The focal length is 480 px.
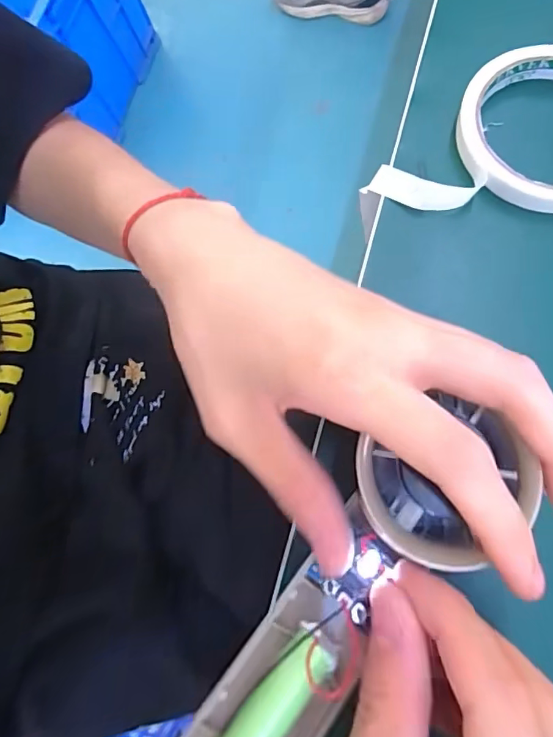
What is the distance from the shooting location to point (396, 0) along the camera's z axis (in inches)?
35.75

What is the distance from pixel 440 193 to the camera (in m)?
0.21

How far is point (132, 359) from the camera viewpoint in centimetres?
33.3

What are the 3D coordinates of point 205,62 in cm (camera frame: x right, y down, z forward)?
(-18.6, -81.2, 113.8)

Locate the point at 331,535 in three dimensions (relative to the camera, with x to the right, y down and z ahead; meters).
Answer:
(0.020, 0.050, 0.170)

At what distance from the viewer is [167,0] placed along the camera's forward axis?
1.11m

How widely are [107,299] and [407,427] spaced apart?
0.34 m

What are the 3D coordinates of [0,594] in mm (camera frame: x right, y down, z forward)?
(-149, 117, 324)

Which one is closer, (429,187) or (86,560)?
(429,187)

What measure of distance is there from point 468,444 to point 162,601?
266 millimetres

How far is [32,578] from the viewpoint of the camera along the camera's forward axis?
33.0 centimetres

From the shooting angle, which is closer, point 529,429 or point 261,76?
point 529,429

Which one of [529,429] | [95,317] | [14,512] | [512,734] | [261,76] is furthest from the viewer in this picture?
[261,76]

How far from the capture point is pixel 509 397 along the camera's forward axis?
145 millimetres

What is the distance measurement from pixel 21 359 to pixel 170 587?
174 millimetres

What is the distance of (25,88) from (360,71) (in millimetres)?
1065

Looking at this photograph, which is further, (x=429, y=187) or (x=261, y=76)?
(x=261, y=76)

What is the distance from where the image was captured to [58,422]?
0.34 m

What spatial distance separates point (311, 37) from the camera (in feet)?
3.41

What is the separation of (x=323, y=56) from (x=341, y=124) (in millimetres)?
173

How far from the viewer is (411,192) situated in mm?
220

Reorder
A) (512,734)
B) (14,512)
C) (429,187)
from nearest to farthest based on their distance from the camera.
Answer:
(512,734) → (429,187) → (14,512)

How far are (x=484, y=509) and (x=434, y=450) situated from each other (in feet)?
0.06
